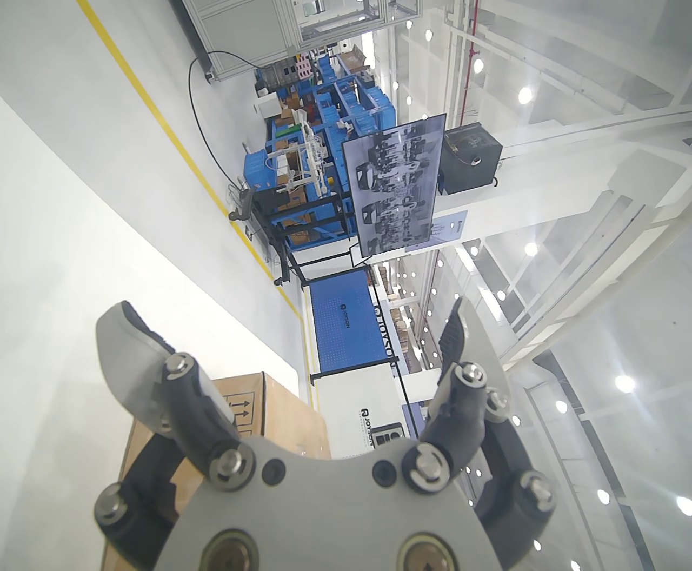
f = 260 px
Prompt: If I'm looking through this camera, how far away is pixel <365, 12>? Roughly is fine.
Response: 8ft

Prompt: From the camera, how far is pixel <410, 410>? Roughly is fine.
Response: 10ft

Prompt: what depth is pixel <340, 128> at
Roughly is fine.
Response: 12ft

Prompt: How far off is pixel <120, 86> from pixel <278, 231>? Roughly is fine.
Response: 6ft

